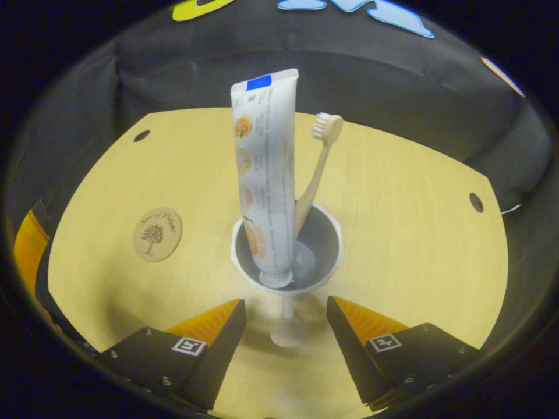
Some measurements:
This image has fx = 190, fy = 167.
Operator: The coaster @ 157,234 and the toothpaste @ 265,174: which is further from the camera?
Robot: The coaster.
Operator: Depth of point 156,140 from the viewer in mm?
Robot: Approx. 354 mm.
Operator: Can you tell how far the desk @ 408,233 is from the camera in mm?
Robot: Approx. 226 mm.
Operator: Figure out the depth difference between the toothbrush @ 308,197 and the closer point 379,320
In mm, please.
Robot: Approx. 46 mm.
